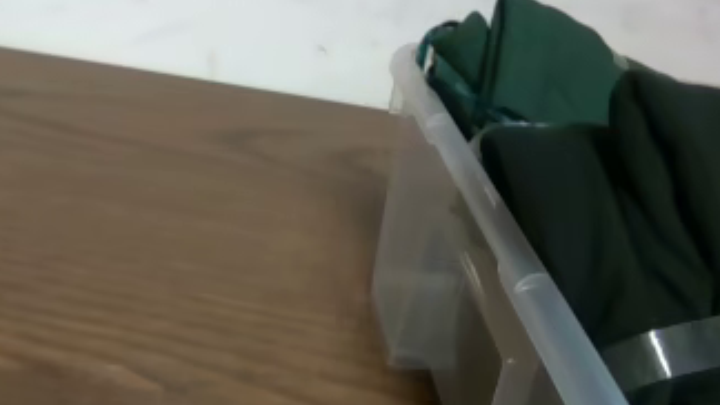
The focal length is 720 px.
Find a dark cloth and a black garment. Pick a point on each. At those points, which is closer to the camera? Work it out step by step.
Dark cloth: pixel (527, 70), depth: about 29.4 cm
Black garment: pixel (687, 216), depth: about 19.6 cm
Comparison: 19.6 < 29.4
Closer to the camera: black garment
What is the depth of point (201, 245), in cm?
41.9
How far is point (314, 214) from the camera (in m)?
0.466
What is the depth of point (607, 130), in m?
0.213
